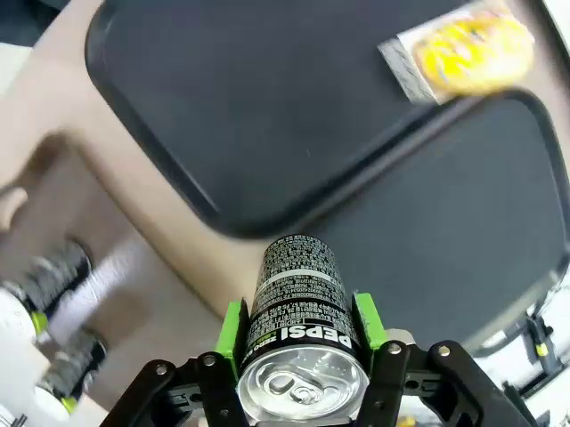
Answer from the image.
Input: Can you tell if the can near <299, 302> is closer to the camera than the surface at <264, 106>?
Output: Yes.
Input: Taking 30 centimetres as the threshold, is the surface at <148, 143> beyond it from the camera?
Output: No.
